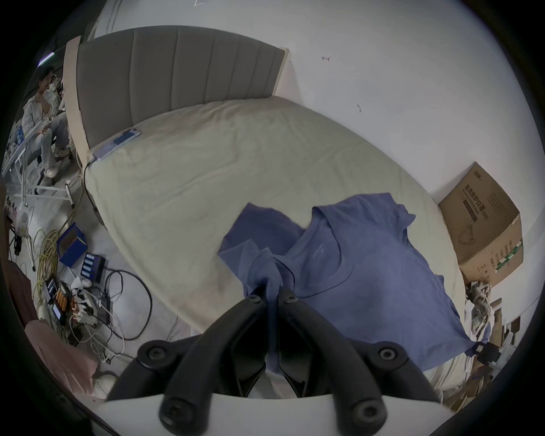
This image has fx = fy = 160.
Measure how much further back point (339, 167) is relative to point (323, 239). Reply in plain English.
Around 19.4 cm, I think.
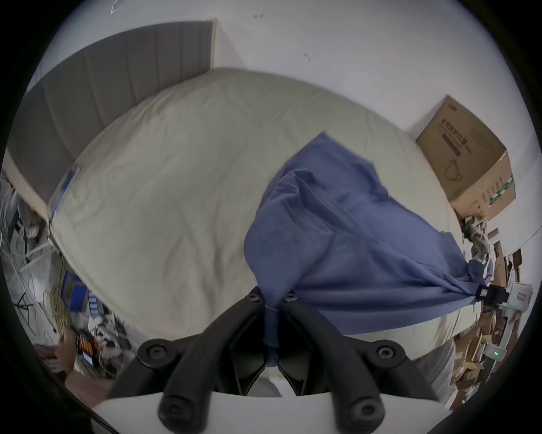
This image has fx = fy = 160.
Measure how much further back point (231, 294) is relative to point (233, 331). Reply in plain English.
Around 11.4 cm, I think.
